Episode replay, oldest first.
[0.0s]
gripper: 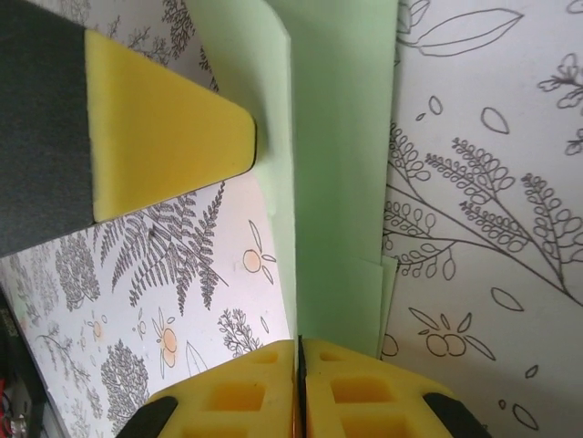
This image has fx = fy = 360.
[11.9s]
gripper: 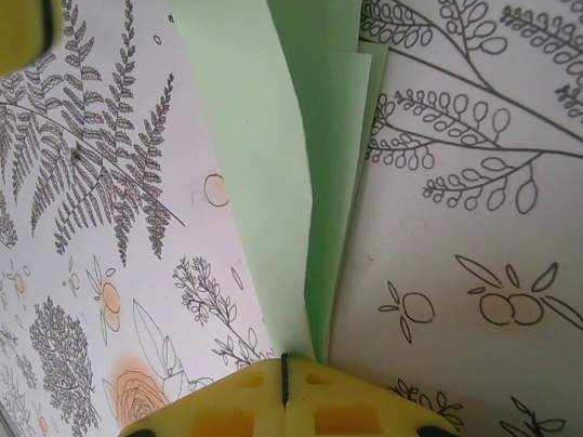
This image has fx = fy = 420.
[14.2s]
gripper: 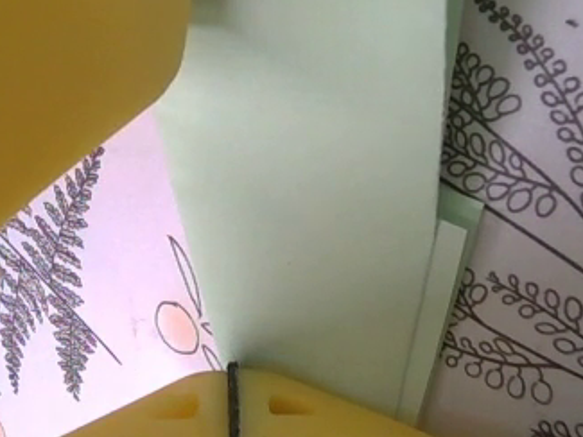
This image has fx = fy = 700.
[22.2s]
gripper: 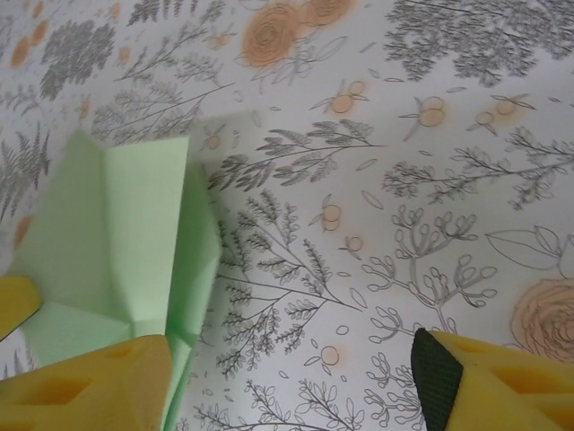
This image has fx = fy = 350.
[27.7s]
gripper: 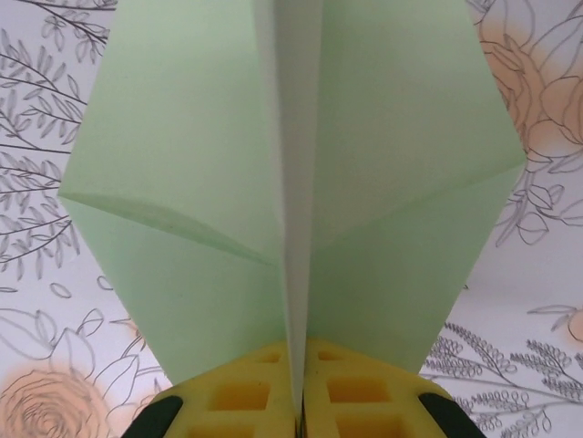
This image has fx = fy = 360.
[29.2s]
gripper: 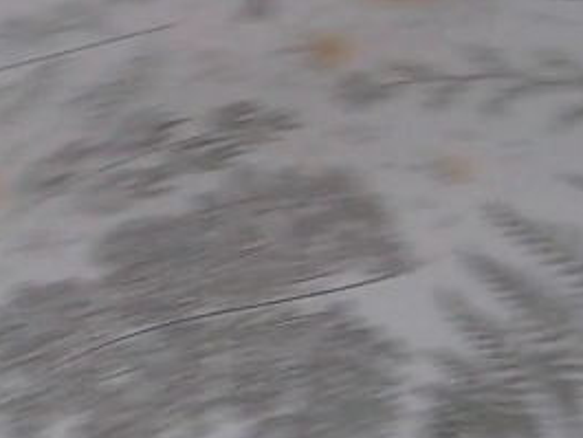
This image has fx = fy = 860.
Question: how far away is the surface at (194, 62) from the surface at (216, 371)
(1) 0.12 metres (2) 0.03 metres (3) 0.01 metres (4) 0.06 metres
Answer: 1

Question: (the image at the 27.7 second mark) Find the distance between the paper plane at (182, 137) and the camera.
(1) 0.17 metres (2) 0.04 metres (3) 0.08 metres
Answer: 3

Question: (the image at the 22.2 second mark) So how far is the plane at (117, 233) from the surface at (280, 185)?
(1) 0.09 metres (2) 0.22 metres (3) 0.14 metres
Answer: 1

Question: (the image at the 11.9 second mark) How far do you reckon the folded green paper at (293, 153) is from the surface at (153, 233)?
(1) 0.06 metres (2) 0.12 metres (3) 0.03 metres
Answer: 1

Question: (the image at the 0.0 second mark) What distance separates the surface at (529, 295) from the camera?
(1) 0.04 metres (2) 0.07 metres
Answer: 2

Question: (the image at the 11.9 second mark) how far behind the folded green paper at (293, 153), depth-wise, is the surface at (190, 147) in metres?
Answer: 0.02 metres.

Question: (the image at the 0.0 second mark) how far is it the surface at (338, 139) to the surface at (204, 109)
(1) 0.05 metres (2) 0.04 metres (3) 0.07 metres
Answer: 2

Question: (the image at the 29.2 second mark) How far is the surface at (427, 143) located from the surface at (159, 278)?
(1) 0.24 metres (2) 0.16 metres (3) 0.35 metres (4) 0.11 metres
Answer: 4

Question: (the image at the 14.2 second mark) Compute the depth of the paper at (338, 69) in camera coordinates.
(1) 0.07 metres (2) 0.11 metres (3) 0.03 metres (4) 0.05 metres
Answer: 1

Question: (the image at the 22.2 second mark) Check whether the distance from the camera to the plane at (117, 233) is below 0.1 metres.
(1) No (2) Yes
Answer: 1

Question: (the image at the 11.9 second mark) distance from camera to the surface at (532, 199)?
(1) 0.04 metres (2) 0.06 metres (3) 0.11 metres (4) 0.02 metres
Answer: 2

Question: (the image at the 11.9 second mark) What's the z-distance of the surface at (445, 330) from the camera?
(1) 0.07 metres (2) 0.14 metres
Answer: 1

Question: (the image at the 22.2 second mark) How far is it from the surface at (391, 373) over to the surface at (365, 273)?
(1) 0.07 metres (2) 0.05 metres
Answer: 2

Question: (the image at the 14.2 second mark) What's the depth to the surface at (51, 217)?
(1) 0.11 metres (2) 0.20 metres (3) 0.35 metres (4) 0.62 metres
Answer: 1

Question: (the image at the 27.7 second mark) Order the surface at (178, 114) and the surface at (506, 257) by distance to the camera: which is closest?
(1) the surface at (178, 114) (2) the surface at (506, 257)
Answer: 1

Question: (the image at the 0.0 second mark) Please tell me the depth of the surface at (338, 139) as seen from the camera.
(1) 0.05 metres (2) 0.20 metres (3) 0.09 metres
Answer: 3

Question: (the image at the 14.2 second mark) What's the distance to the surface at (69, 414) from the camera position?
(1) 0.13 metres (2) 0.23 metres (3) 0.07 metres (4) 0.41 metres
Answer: 1

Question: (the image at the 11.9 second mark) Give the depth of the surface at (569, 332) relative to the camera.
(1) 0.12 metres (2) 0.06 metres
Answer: 2

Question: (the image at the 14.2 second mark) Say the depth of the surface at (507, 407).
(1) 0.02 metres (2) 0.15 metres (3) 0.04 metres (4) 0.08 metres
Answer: 4

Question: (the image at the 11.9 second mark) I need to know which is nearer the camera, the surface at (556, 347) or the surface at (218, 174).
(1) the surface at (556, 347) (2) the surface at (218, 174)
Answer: 1

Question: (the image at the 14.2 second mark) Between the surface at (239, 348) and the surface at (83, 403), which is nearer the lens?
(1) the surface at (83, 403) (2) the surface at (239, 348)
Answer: 2

